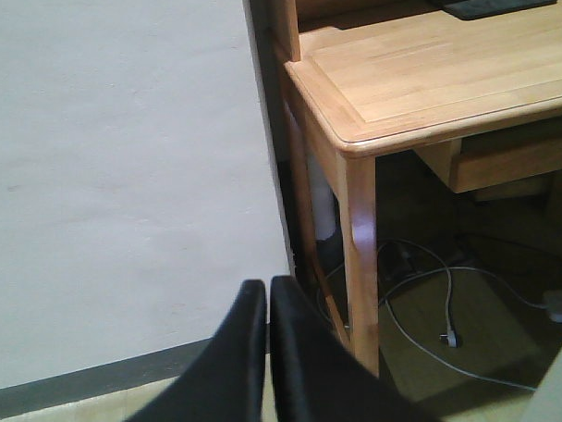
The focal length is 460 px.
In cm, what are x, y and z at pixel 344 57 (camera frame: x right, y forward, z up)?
(10.3, 74.6, 24.9)

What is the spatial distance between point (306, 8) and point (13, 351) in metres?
0.958

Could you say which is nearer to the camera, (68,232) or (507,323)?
(68,232)

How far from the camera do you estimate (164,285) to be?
0.984m

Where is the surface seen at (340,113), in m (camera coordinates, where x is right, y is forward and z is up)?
(0.077, 0.593, 0.126)

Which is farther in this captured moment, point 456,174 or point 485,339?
point 485,339

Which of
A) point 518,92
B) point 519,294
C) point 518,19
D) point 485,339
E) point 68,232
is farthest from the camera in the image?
point 519,294

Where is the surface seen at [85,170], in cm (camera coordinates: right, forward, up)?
(-34.2, 79.6, 7.0)

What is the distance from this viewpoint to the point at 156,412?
0.211 ft

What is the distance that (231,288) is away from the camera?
3.388ft

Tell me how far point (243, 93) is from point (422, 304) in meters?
0.820

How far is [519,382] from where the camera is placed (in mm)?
1084

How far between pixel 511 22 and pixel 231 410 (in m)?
0.871

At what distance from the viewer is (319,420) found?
6.2 cm

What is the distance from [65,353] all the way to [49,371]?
0.070m

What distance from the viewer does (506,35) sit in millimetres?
724

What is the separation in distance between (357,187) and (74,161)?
19.49 inches

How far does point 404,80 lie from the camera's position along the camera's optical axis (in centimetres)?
64.1

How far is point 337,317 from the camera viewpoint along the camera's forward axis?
111.6 centimetres

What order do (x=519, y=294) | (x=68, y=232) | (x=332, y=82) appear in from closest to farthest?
1. (x=332, y=82)
2. (x=68, y=232)
3. (x=519, y=294)

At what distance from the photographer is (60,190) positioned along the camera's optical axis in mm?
807

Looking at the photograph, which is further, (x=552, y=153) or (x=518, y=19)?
(x=518, y=19)

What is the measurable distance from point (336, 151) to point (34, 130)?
505mm
